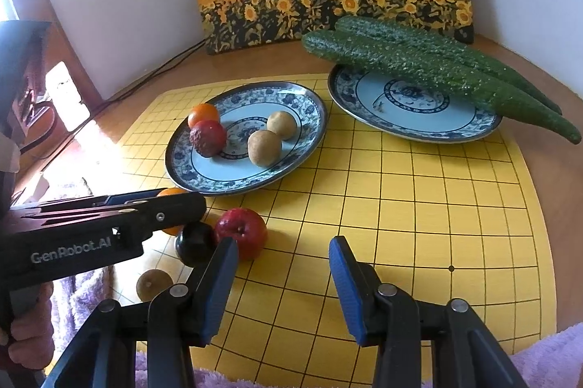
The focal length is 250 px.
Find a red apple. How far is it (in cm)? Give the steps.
Location: (242, 225)
Edge pixels: (220, 216), (263, 246)
Apparent size = √((263 - 220)² + (246 - 216)²) = 52 px
True size ≈ 2.9 cm
Distance = focal length · true size / apparent size = 250 · 2.9 / 52 = 13.9 cm
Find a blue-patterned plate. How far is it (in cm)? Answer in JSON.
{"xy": [244, 107], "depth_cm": 25.2}
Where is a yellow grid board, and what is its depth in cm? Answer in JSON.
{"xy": [446, 221], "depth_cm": 13.2}
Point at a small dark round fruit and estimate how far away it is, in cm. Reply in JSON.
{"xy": [194, 241], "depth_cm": 13.5}
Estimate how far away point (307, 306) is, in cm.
12.2
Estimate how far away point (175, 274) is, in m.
0.150
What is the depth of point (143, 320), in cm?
6.3
